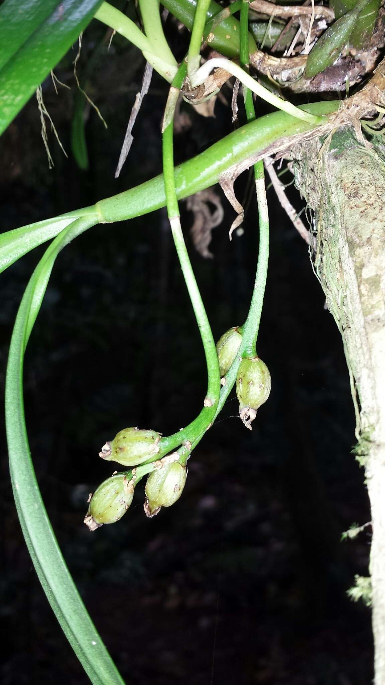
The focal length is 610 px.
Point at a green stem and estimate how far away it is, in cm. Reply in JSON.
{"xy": [189, 278], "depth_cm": 16.2}
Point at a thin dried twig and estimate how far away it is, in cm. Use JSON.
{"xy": [133, 118], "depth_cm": 21.6}
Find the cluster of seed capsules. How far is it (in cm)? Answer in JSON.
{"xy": [170, 466], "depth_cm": 16.3}
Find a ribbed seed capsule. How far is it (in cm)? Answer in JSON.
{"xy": [252, 388], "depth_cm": 17.1}
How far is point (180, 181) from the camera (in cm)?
16.8
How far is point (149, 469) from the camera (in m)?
0.164
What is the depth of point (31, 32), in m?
0.156
